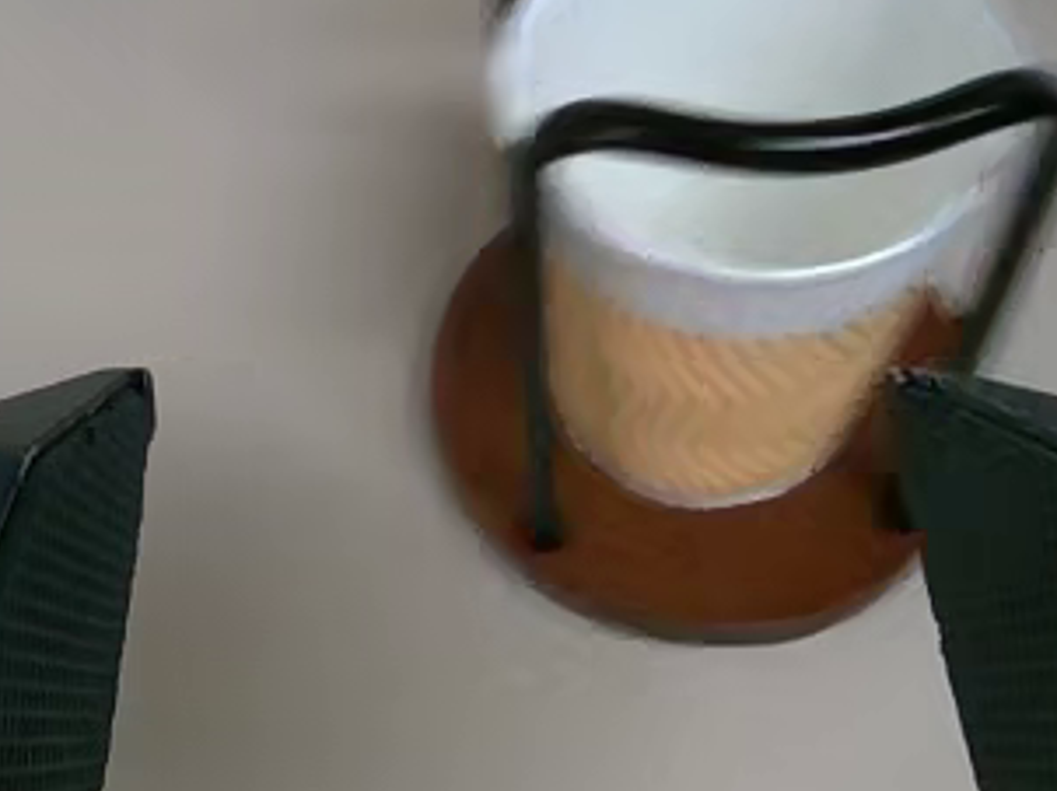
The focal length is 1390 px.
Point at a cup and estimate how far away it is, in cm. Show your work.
Location: (729, 313)
Endpoints: (497, 30), (915, 306)
Span in the image = √((915 − 497)² + (306 − 30)²) = 501 px
Actual span ≈ 7.8 cm
Distance = focal length × actual span / span in the image = 1390 × 7.8 / 501 = 21.6 cm
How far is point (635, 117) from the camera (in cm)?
19.9
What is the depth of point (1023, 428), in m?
0.09
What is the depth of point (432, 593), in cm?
26.3
